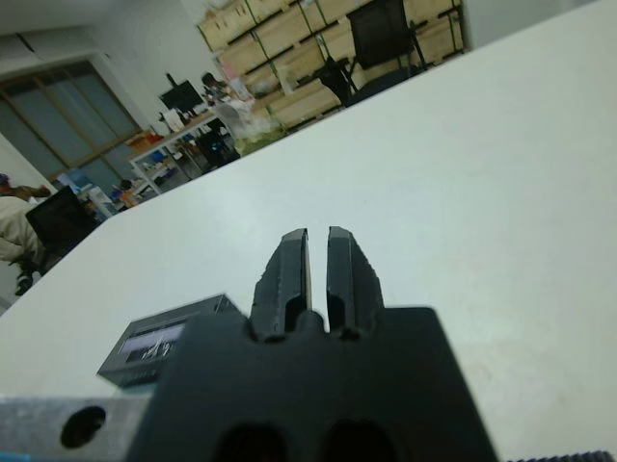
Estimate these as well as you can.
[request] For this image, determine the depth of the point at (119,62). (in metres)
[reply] The camera is 3.255 m from the point at (119,62).
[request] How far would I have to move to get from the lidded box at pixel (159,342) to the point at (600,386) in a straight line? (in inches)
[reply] Roughly 10.7 in.
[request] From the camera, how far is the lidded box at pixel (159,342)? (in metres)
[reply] Roughly 0.232 m.
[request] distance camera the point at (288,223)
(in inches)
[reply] 13.2 in.
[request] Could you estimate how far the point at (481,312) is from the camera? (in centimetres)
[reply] The depth is 16.0 cm.
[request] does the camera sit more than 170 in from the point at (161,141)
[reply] Nope
